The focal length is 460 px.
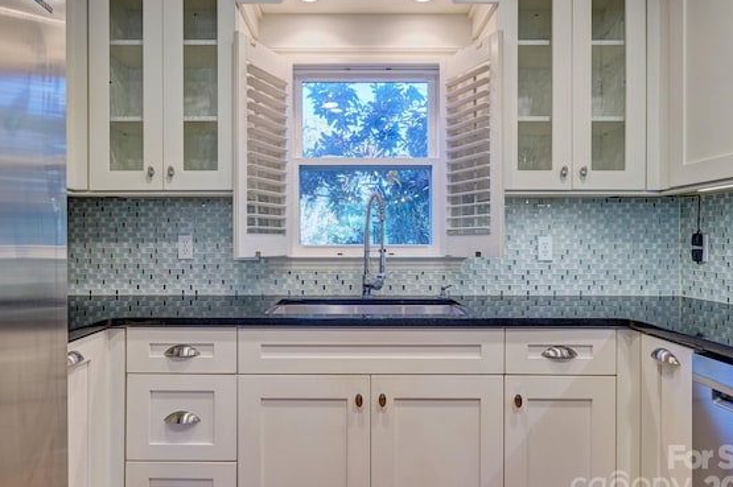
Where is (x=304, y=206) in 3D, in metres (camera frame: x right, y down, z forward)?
(-0.30, -0.18, 2.25)

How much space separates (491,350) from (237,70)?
141 centimetres

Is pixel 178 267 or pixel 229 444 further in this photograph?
pixel 178 267

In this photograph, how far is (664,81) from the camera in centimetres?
181

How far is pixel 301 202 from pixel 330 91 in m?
0.56

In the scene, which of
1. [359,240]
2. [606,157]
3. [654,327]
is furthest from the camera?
[359,240]

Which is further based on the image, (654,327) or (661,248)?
(661,248)

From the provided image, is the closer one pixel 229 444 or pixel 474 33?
pixel 229 444

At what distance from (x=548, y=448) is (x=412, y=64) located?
1.70 metres

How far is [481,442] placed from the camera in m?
1.57

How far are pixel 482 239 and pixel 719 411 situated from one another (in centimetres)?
91

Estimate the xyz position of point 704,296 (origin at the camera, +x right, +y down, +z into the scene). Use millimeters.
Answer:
(1469, 229, 1969)

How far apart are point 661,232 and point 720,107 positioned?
0.75 m

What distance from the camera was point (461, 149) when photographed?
6.38 ft

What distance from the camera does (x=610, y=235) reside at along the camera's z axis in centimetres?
211

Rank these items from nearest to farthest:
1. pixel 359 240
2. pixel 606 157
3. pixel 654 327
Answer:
pixel 654 327 < pixel 606 157 < pixel 359 240

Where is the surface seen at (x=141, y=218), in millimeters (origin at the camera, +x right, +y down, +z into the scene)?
(-1041, -117, 2192)

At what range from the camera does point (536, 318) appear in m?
1.57

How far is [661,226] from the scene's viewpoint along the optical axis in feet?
6.91

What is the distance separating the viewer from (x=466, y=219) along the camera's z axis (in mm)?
1964

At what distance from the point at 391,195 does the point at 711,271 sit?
143cm

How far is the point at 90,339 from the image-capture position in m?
1.51

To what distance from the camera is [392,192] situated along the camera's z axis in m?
2.24
